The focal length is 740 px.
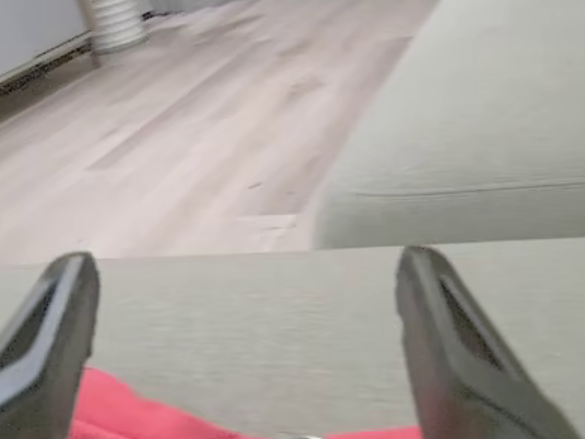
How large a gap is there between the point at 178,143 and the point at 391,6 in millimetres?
1247

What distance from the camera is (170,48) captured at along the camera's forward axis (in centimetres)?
315.4

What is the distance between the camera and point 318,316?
1.207 feet

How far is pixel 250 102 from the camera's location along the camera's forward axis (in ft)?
6.951

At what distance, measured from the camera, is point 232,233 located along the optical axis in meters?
1.357

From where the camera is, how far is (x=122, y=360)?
14.39 inches

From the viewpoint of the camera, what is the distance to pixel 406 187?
0.592 metres

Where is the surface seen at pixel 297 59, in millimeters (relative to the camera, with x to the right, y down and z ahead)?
(11, -531, 2452)

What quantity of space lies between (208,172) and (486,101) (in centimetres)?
110.9

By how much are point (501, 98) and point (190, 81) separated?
1965 mm

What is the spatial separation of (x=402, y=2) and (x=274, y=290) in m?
2.643

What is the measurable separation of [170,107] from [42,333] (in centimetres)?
224.1

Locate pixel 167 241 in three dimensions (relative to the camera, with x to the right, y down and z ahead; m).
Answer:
(-0.240, 0.041, 1.398)

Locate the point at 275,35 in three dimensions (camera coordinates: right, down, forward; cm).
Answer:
(-6.8, -71.2, 285.2)

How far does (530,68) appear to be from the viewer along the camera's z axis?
680 millimetres

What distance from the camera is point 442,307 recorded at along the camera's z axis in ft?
0.324

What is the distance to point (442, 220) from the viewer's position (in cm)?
57.2
